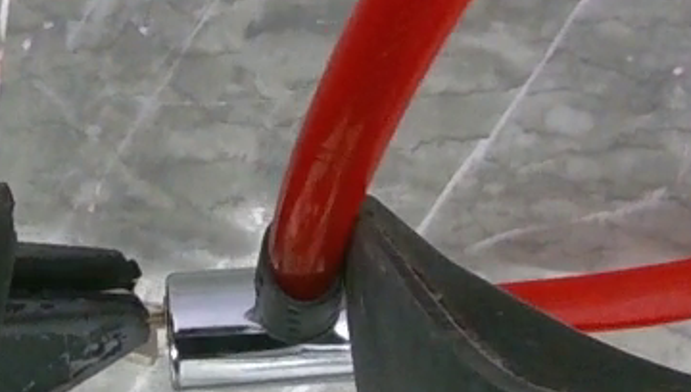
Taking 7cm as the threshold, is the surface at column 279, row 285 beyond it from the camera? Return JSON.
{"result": true}
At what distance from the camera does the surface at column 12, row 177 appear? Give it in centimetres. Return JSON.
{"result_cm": 23.4}
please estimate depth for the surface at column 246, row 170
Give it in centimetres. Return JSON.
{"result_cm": 22.1}
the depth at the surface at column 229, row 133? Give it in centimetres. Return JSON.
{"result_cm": 22.0}
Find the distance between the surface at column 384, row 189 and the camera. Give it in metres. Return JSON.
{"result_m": 0.217}
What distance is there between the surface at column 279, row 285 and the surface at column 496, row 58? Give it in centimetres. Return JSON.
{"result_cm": 9.4}
